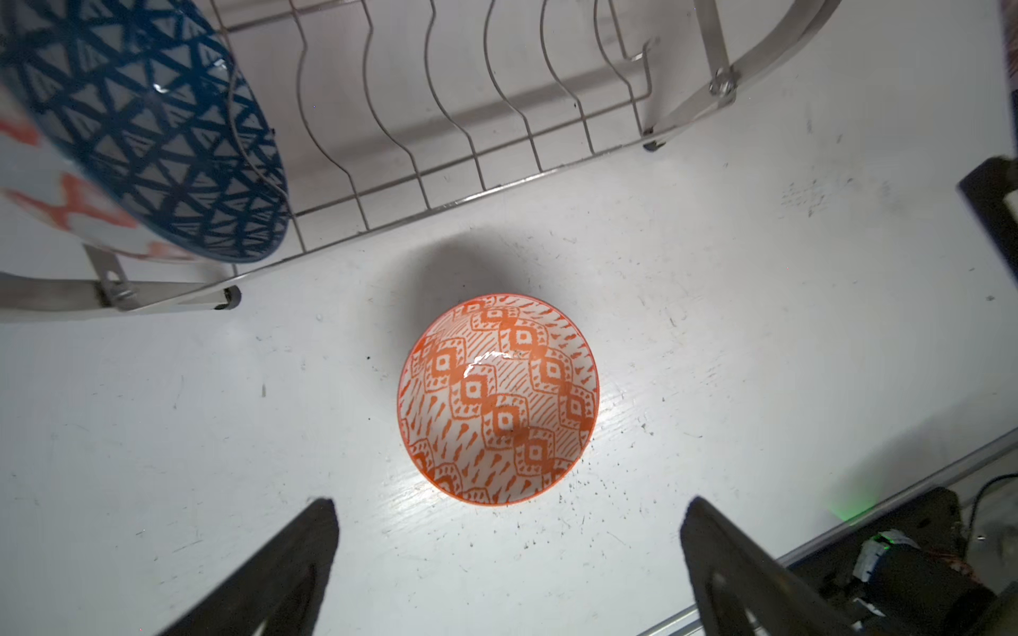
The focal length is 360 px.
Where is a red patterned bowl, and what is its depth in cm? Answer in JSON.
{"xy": [500, 372], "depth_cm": 25.5}
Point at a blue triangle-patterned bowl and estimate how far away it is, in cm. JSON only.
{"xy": [118, 71], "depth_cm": 15.0}
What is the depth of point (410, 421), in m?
0.204
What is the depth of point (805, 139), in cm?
29.2
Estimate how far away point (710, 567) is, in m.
0.083
